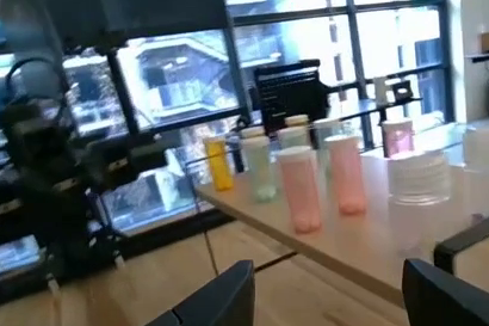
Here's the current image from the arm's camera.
Ignoring sideways offset, the white cap at 297,153 is ahead of the fingertips along the tool axis by 17.9 centimeters.
Lining my fingers up with the white cap at 297,153 takes a sideways move of 1.2 centimeters to the left.
